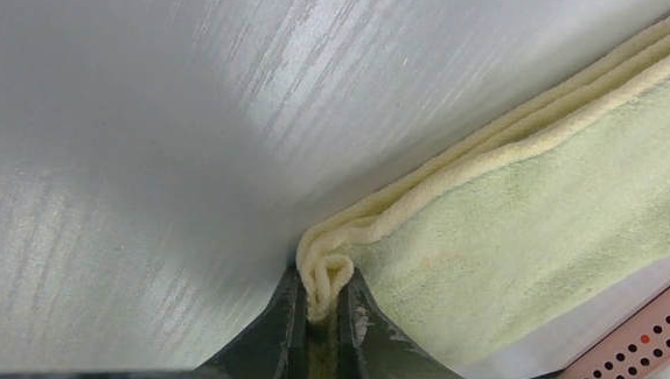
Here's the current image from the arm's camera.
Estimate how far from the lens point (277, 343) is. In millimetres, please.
It's about 87 millimetres away.
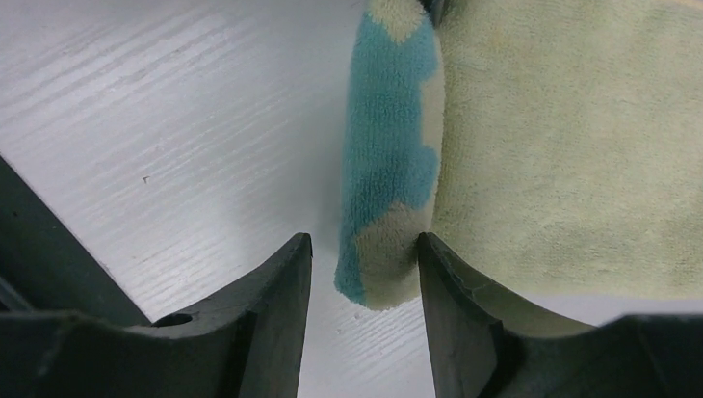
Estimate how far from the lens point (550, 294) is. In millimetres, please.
It's about 181 millimetres away.
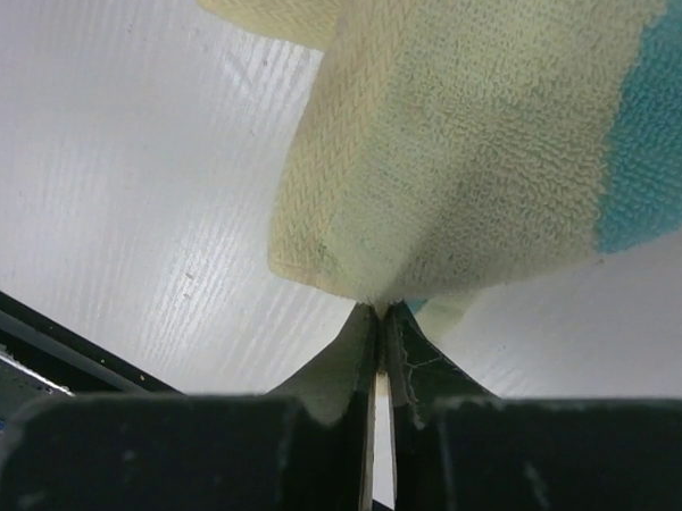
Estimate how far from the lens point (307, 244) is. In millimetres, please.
It's about 123 millimetres away.
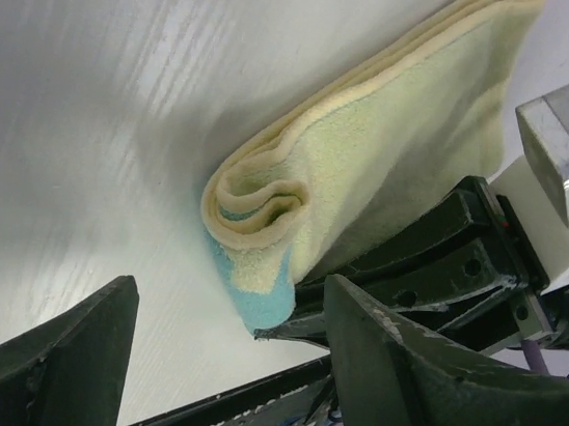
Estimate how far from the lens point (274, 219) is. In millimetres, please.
It's about 167 millimetres away.
